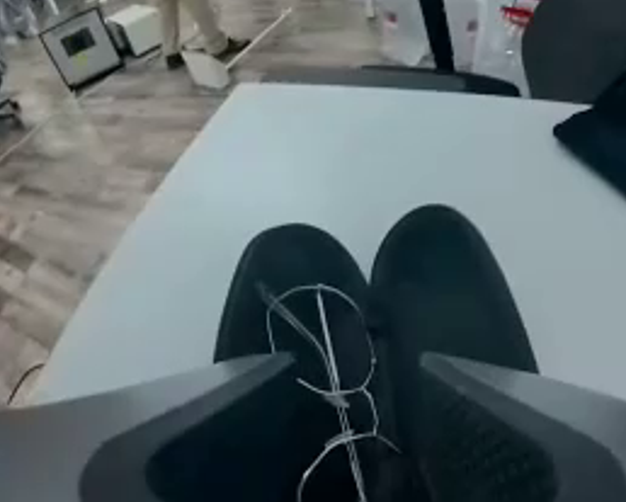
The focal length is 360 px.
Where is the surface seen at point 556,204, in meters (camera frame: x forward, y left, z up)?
(0.203, -0.155, 0.025)

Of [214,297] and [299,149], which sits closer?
[214,297]

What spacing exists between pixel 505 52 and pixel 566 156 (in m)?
1.074

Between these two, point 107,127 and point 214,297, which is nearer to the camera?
point 214,297

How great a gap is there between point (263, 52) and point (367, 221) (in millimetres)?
2312

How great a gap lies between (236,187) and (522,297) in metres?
0.195

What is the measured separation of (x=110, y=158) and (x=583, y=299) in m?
2.045

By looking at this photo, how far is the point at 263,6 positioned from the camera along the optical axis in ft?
8.759

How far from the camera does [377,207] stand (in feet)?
0.743

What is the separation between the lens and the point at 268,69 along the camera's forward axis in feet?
6.527

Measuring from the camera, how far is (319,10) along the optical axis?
242.7 centimetres

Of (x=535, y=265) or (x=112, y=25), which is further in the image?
(x=112, y=25)

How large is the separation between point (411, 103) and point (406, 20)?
67.22 inches

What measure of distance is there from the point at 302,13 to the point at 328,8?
21.4cm

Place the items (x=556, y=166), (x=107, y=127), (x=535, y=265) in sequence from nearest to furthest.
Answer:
1. (x=535, y=265)
2. (x=556, y=166)
3. (x=107, y=127)

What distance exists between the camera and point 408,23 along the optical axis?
1.596 meters

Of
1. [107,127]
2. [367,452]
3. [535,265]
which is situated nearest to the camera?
[367,452]

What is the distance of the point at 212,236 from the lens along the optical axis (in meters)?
0.233

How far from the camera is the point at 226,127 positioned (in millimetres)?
300

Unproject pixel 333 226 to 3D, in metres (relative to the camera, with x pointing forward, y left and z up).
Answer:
(0.223, -0.012, 0.015)

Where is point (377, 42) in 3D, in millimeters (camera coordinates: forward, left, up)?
(1979, -373, 1264)

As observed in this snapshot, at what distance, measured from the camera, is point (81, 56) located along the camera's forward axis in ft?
7.368

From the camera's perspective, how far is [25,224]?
1582mm
